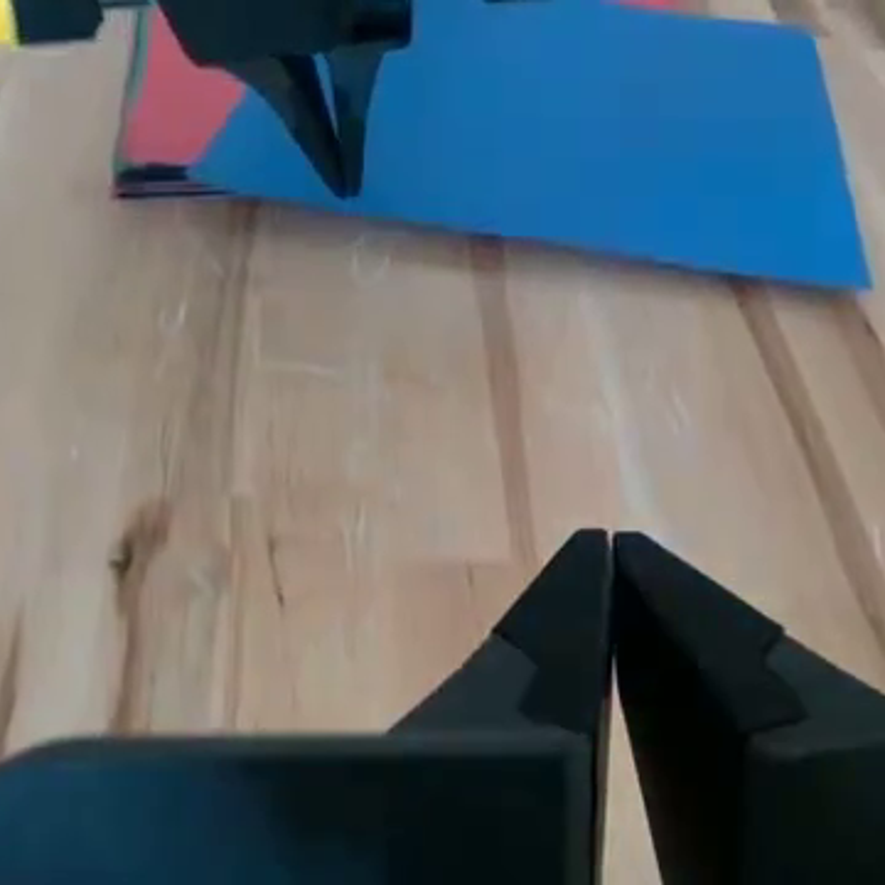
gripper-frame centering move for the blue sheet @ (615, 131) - right by 1.2 inches / up by 2.4 inches
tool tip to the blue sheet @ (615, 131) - 14.1 inches
